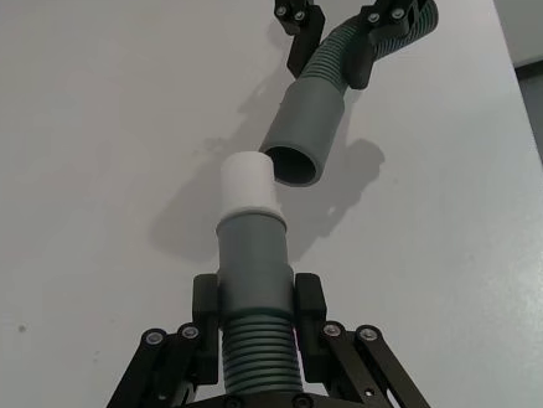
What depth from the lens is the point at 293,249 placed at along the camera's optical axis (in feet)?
0.982

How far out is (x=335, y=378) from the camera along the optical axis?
5.73 inches

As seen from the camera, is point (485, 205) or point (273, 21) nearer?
point (485, 205)

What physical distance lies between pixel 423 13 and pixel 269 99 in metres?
0.154

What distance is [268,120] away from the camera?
0.367 meters

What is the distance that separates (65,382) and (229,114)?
0.224 metres

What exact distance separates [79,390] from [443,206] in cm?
23.9

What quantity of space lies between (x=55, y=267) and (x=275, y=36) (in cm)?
25.9

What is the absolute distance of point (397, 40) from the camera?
242 millimetres

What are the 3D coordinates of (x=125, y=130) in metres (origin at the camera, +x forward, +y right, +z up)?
(0.407, -0.122, 0.061)

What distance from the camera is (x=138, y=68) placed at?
0.456 meters

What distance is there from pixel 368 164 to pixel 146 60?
25.3 cm

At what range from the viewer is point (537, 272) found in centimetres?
25.5

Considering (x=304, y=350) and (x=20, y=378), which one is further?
(x=20, y=378)

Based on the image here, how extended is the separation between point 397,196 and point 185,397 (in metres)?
0.201

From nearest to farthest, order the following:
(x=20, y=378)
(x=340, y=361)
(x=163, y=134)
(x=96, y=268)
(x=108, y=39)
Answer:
(x=340, y=361) → (x=20, y=378) → (x=96, y=268) → (x=163, y=134) → (x=108, y=39)

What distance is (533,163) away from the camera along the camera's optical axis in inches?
11.52

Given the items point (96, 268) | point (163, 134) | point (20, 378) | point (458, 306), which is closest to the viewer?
point (458, 306)

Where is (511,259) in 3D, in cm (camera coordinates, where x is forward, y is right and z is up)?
(26.2, 12.6, -3.0)

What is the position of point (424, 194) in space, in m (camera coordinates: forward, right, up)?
(0.297, 0.091, 0.006)

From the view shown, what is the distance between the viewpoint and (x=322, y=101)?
22.1 cm

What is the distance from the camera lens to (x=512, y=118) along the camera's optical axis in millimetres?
314

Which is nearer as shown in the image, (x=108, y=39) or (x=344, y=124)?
(x=344, y=124)
